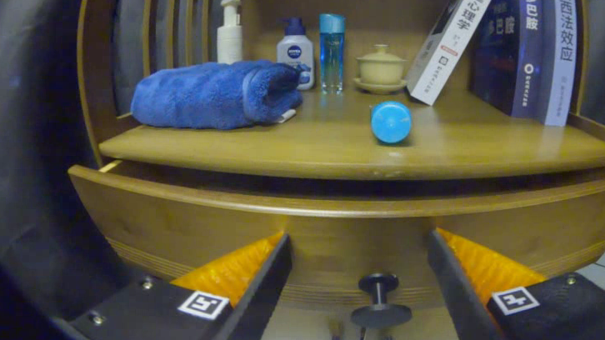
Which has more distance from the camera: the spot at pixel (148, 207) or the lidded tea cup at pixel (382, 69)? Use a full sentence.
Ranking the lidded tea cup at pixel (382, 69) and the spot at pixel (148, 207) by depth, the farther comes out as the lidded tea cup at pixel (382, 69).
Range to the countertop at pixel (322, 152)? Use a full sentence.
The camera is separated from the countertop at pixel (322, 152) by 20.3 centimetres.
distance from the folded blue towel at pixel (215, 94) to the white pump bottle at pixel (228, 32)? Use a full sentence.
The direct distance between the folded blue towel at pixel (215, 94) and the white pump bottle at pixel (228, 32) works out to 22.1 centimetres.
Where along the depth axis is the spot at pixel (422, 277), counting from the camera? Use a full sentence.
The range from the camera to the spot at pixel (422, 277) is 15.0 centimetres.
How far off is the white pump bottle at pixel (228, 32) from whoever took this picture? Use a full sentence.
The white pump bottle at pixel (228, 32) sits 36.8 centimetres from the camera.
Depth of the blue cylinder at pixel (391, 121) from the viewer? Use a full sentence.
From the lens, the blue cylinder at pixel (391, 121) is about 19.6 centimetres away.
